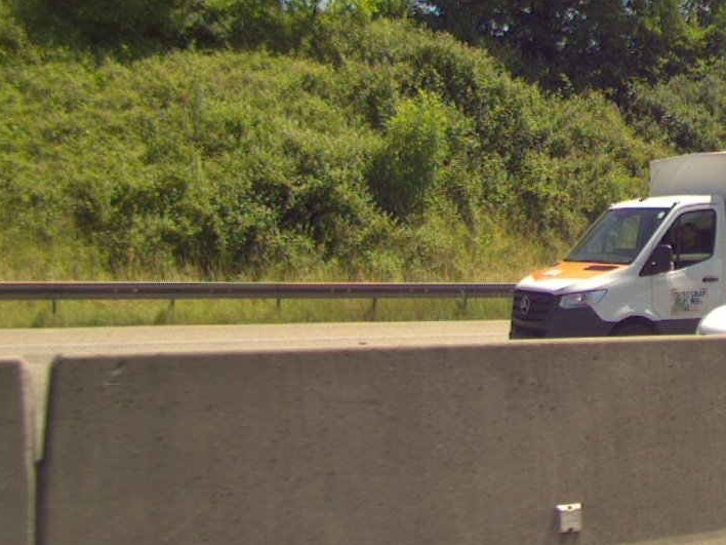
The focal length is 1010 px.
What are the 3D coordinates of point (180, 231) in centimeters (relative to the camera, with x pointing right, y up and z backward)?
(-391, 90, -2403)

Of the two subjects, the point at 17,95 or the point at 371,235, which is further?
the point at 17,95

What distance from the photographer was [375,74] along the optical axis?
31.1 metres

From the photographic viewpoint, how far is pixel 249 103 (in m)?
28.3

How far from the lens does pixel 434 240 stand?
26165mm

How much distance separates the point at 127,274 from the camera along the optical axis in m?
20.0

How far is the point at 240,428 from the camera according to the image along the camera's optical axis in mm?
3440

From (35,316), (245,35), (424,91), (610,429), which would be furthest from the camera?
(245,35)

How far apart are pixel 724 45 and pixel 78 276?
30.8m

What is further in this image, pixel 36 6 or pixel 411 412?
pixel 36 6

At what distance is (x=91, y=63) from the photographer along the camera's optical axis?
3068 cm

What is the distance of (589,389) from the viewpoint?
3.83m

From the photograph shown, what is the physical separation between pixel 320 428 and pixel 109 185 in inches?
875

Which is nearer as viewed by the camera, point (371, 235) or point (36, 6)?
point (371, 235)

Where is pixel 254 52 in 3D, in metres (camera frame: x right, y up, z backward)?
(-3.21, 6.57, -32.84)

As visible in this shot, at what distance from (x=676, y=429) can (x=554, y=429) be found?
22.8 inches

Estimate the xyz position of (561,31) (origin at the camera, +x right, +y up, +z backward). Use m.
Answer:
(8.01, 9.46, -40.39)

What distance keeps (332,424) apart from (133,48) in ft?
98.6

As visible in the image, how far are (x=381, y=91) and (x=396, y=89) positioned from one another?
585mm

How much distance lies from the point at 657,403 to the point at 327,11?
3150 cm

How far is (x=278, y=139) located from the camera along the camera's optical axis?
86.2 ft

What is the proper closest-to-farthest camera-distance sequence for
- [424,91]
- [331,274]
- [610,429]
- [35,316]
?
[610,429]
[35,316]
[331,274]
[424,91]

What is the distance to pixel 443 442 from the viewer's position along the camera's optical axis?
143 inches
